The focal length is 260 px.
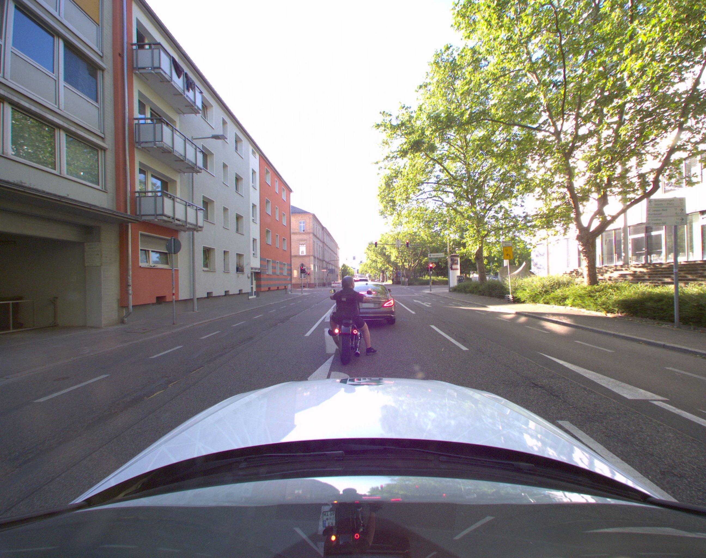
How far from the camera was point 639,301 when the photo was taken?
8.45 metres

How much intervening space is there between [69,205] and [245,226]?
12.5 meters

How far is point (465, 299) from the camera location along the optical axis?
18.5m

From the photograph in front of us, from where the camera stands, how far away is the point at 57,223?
8.09m

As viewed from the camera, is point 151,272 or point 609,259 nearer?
point 151,272

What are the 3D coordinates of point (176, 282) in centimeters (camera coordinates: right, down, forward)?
(-834, 24, 1211)

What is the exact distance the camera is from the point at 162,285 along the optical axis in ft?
37.1

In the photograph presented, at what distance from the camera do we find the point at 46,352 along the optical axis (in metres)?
6.12

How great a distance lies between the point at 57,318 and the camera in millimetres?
8990

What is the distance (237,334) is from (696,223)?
94.6 ft

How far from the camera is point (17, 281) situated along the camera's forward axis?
911 cm

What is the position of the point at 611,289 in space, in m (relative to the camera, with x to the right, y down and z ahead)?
(9.65, 0.45, 10.06)

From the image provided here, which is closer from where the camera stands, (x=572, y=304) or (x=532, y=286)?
(x=572, y=304)

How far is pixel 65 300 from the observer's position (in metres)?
9.07

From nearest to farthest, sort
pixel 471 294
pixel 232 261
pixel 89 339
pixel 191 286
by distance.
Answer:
pixel 89 339 < pixel 191 286 < pixel 232 261 < pixel 471 294

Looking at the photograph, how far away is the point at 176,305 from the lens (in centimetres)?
1236

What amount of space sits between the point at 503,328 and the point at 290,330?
21.2 ft

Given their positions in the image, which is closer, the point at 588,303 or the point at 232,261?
the point at 588,303

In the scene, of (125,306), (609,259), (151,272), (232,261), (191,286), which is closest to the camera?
(125,306)

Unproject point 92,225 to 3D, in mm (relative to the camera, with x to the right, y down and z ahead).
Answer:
(-8628, -1677, 8594)

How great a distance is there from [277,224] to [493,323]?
2302 cm

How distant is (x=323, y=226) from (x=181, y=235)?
157 feet

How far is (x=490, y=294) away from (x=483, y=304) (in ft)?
13.3
